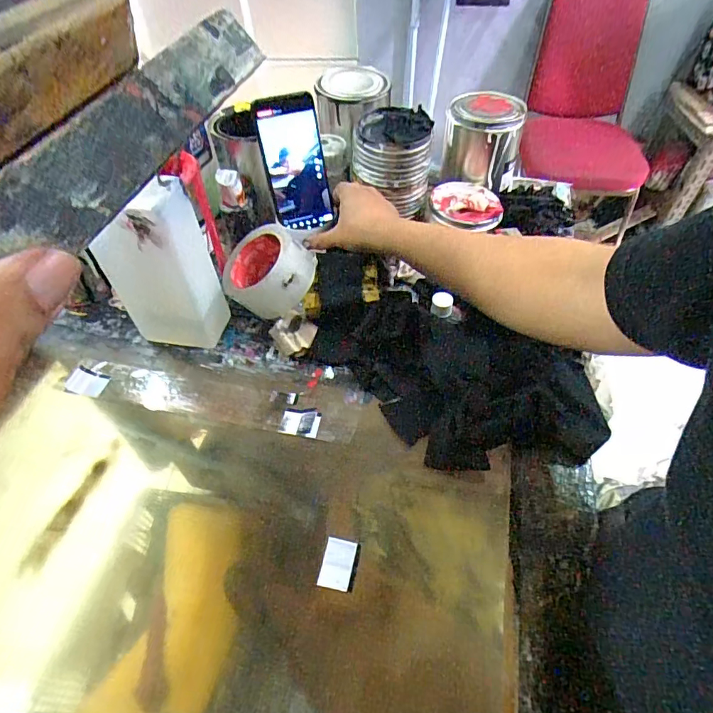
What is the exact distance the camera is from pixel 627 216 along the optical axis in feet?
5.631

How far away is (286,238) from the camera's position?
1.749 ft

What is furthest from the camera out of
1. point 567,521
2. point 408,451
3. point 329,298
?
point 329,298

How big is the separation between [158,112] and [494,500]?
494 millimetres

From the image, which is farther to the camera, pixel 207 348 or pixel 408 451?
pixel 207 348

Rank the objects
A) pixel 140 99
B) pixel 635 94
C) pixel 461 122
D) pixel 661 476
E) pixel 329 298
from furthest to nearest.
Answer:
pixel 635 94 > pixel 661 476 > pixel 461 122 > pixel 329 298 > pixel 140 99

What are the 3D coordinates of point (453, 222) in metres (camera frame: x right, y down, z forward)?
(0.130, -0.179, 0.613)

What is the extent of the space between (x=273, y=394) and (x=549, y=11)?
5.668ft

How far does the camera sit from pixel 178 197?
451 millimetres

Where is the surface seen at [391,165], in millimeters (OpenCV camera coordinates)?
(45, -243, 589)

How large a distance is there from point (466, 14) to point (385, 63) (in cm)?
73.3

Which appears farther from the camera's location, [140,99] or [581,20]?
[581,20]

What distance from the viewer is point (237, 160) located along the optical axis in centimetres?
61.9

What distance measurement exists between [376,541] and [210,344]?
31.8cm

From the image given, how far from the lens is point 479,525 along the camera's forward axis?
52.5 cm

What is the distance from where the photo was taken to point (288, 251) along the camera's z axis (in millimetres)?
530

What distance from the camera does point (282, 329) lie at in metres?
0.549

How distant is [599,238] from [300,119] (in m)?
1.752

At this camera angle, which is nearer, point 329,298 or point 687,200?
point 329,298

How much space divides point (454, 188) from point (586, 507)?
1.496 ft

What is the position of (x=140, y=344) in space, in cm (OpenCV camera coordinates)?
(-26.3, -1.4, 57.5)

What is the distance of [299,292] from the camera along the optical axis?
53.8cm

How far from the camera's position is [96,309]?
614 mm
